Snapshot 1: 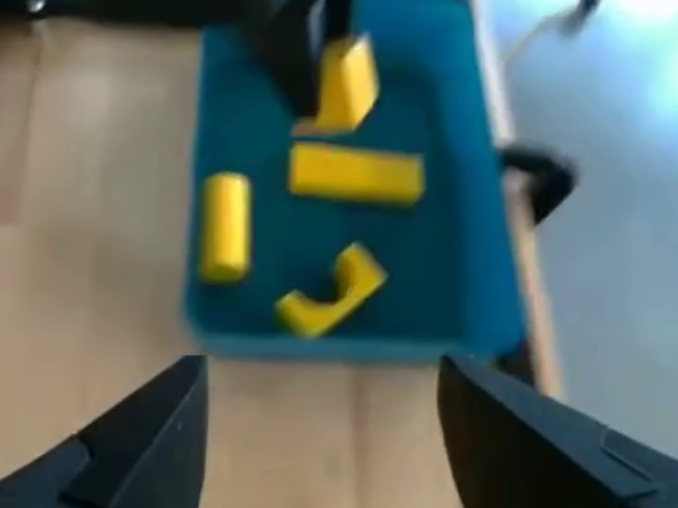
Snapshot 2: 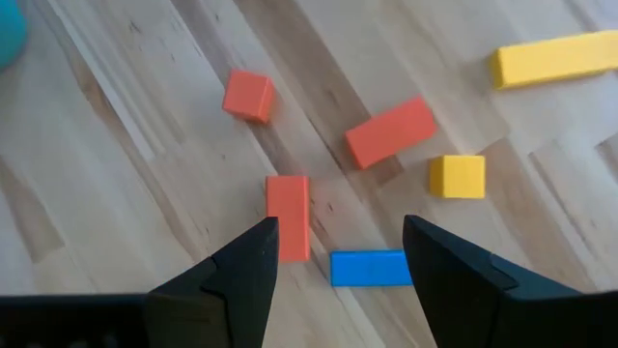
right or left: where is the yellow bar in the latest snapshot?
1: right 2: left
1
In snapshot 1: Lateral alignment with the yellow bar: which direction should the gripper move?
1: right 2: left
2
